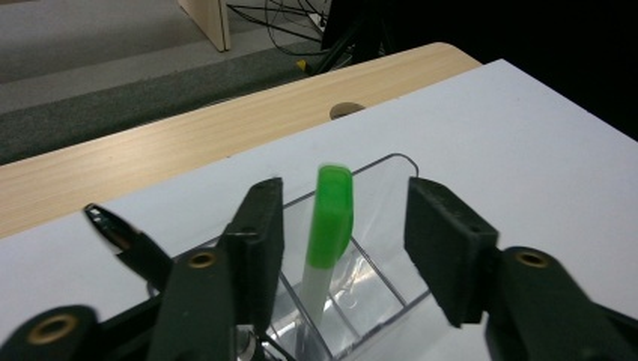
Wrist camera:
* **further back: pixel (449, 72) or pixel (471, 175):** Pixel (449, 72)
* **pixel (348, 136) z-depth:** 0.32 metres
* **depth to pixel (190, 42):** 1.66 metres
* **closest between pixel (30, 30) and pixel (354, 77):** Pixel (354, 77)
* **depth of pixel (580, 262):** 0.26 metres
* **estimated 3D distance, pixel (580, 262) to pixel (348, 136):** 0.22 metres
